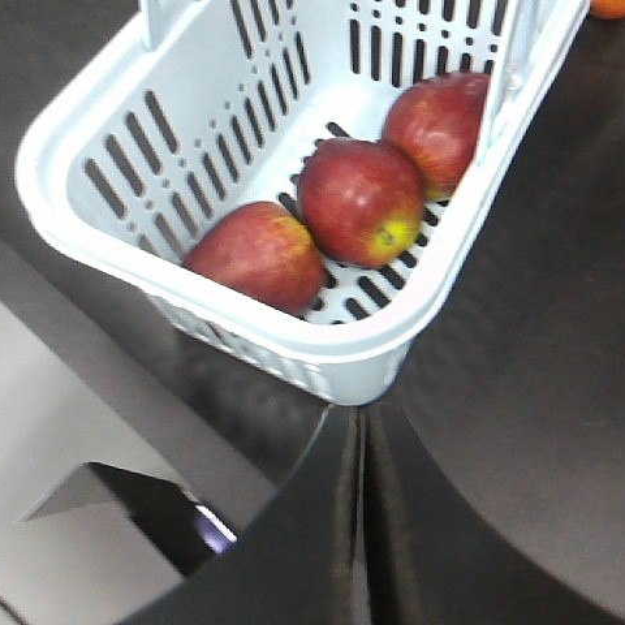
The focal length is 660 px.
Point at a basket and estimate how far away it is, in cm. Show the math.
Location: (76, 195)
Edges: (117, 34), (486, 216)
Size in the image = sqrt((486 - 117)^2 + (216 - 34)^2) = 411 px
Physical size ≈ 19.5 cm
Depth = focal length * physical size / size in the image = 660 * 19.5 / 411 = 31.3 cm
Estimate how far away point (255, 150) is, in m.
0.44
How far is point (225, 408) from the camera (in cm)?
36.4
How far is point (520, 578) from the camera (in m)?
0.07
